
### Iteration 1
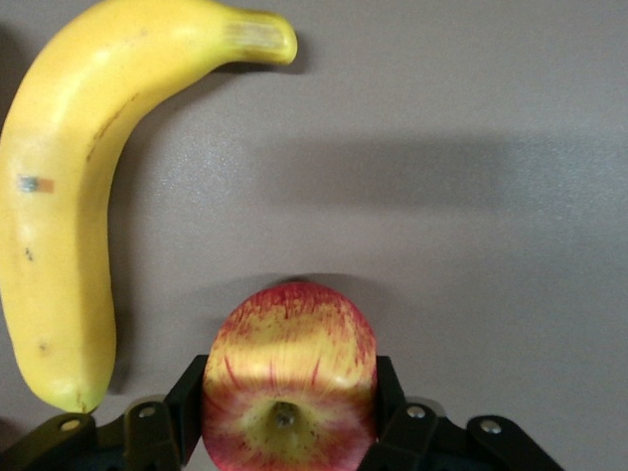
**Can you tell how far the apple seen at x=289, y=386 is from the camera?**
0.12 m

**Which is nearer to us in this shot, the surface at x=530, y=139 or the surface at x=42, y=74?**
The surface at x=42, y=74

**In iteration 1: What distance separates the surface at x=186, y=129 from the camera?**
0.17 m


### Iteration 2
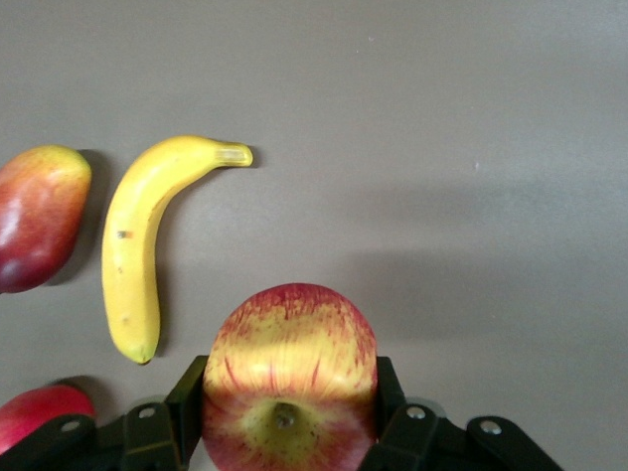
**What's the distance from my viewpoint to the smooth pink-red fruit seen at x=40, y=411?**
0.28 m


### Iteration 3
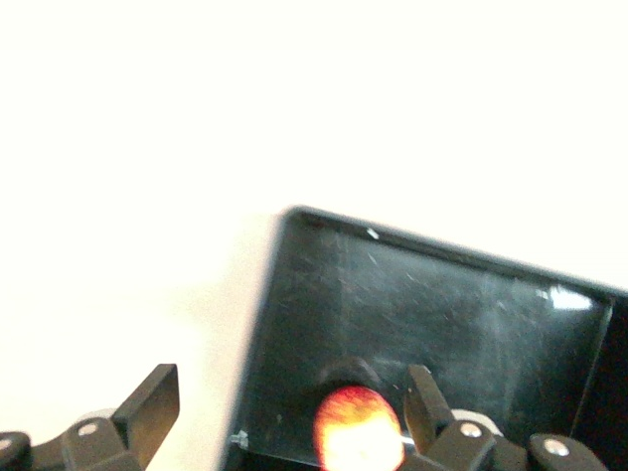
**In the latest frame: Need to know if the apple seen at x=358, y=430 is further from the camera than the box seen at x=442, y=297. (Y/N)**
N

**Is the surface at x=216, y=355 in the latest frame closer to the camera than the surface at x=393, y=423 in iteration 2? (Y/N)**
N

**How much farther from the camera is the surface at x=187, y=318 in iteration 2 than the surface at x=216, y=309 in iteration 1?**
0.14 m

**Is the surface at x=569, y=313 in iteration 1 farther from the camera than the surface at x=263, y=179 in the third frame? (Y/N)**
N

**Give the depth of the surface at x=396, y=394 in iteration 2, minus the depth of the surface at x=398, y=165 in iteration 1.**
-0.05 m

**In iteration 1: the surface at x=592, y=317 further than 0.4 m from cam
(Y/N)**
N

